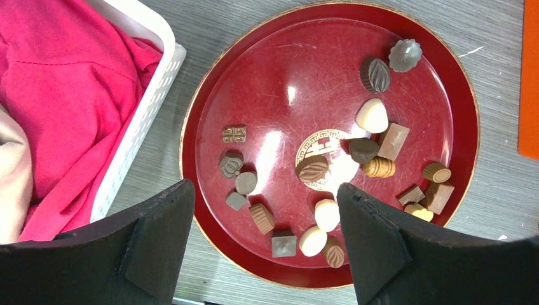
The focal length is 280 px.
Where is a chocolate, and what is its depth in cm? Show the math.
Pixel: (372, 115)
Edge pixels: (362, 105), (385, 129)
Span in pixels = √((385 - 362)² + (129 - 105)²) = 33 px
Physical span ≈ 3.3 cm
Distance = focal length × physical span / span in pixels = 280 × 3.3 / 33 = 28.0 cm
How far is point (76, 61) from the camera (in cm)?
19.0
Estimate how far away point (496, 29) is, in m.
0.269
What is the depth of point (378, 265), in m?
0.091
